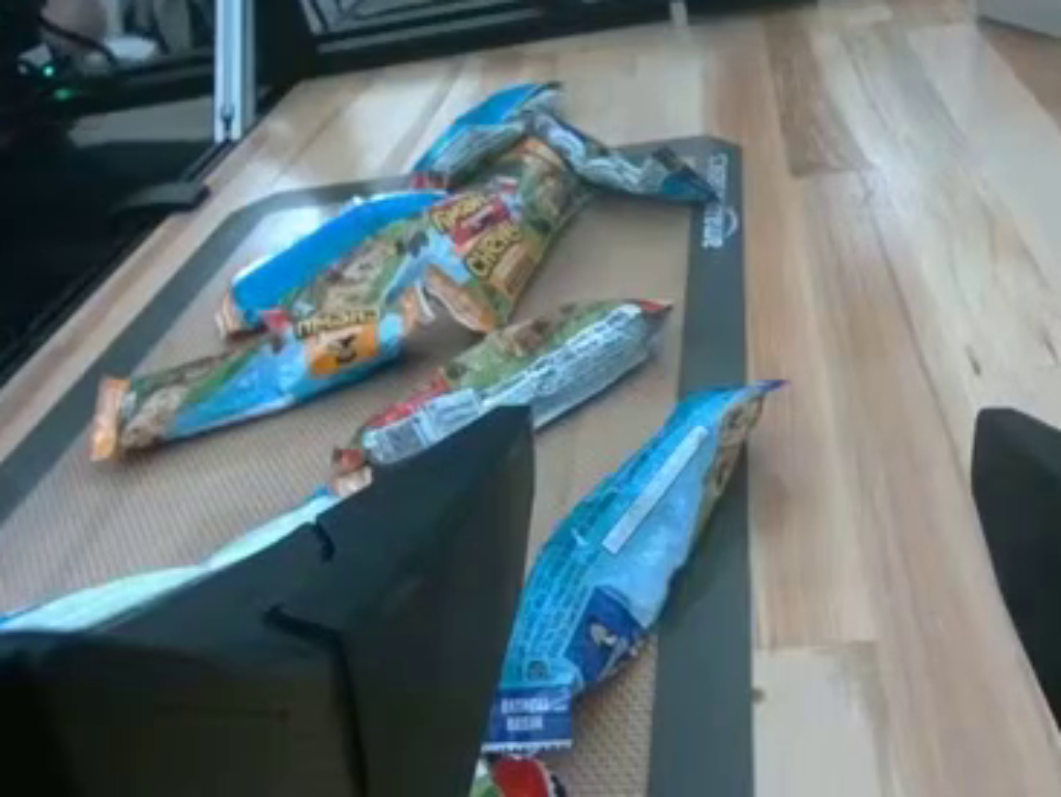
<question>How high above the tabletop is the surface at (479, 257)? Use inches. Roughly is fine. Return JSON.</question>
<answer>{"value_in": 1}</answer>
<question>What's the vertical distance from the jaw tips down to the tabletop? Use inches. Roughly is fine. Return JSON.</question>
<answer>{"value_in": 5}</answer>
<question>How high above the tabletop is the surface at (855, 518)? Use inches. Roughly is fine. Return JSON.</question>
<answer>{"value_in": 0}</answer>
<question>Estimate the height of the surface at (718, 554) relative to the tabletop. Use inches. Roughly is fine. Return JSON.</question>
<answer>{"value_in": 0}</answer>
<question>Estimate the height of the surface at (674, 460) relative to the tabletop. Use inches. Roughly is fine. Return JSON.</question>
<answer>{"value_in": 1}</answer>
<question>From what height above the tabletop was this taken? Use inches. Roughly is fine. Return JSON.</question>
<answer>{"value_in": 8}</answer>
